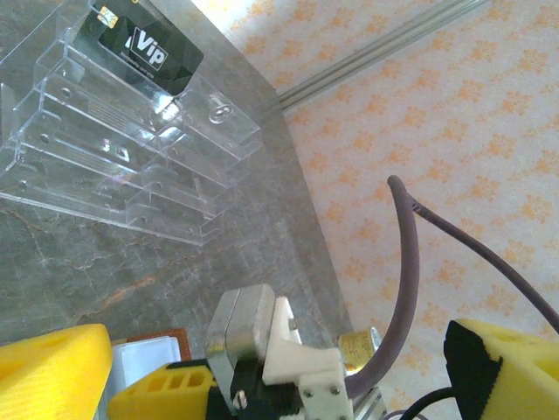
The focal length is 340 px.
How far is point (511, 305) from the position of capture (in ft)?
2.098

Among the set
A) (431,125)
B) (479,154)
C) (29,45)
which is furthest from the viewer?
(431,125)

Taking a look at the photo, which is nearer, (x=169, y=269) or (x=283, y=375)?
(x=283, y=375)

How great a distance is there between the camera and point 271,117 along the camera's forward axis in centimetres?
77.9

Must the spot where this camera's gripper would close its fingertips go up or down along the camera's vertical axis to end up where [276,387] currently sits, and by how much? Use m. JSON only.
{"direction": "down", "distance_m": 0.028}

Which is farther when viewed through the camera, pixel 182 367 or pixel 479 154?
pixel 479 154

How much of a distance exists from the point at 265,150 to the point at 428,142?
0.377 m

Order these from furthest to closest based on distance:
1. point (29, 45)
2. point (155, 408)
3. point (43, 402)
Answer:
point (29, 45) > point (155, 408) > point (43, 402)

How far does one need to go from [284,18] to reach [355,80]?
255 mm

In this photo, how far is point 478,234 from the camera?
0.686 m

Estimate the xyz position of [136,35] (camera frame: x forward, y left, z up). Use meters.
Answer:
(0.233, 0.095, 0.120)

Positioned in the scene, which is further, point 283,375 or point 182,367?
point 182,367

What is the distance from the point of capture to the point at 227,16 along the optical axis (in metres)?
0.669

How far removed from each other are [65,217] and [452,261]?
2.279ft

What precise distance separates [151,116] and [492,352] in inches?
10.53

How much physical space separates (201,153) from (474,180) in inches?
24.13

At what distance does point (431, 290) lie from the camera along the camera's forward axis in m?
0.708

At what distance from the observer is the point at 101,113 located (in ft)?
0.793

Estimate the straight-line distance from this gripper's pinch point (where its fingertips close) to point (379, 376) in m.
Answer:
0.047

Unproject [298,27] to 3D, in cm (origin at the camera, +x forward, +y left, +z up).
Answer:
(73.9, -5.0, 39.6)

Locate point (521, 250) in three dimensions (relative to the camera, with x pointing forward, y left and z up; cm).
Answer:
(64.7, -46.9, -7.6)

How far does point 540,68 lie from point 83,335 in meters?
0.897

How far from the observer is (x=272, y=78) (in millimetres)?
866

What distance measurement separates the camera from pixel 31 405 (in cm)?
6.4

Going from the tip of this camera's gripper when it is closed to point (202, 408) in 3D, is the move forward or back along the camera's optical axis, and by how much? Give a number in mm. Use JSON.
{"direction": "forward", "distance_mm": 86}

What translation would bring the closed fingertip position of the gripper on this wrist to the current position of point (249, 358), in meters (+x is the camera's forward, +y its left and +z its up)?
(0.036, 0.011, -0.021)

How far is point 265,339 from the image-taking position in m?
0.135
